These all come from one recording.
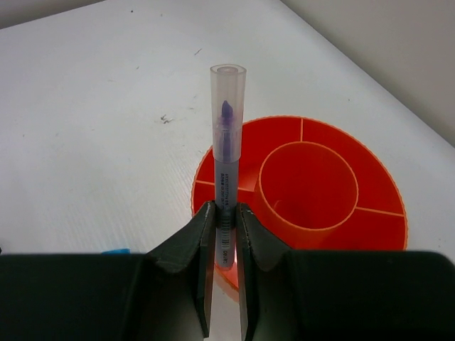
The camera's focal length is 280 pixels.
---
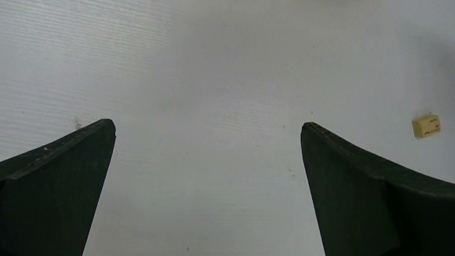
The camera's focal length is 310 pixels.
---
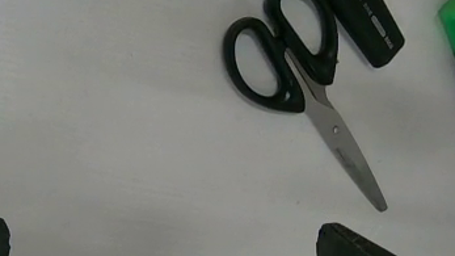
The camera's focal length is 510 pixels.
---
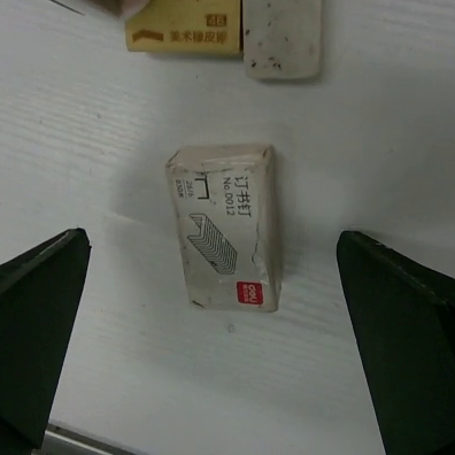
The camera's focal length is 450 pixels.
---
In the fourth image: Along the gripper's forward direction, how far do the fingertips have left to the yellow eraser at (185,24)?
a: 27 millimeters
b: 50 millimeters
a
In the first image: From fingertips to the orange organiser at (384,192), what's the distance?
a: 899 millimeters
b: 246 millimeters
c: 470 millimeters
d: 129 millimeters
d
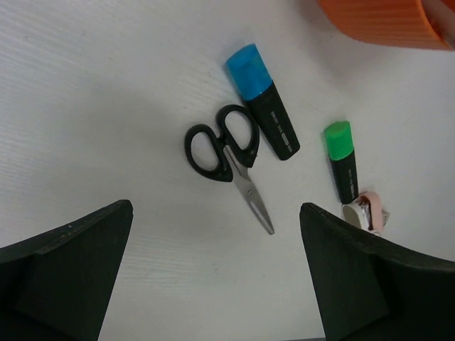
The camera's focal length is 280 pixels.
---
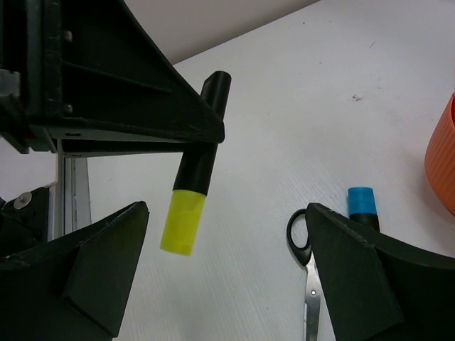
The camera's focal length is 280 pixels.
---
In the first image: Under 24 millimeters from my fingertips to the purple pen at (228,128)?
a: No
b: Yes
a
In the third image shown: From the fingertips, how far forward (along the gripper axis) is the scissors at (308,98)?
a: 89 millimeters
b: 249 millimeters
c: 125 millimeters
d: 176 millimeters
c
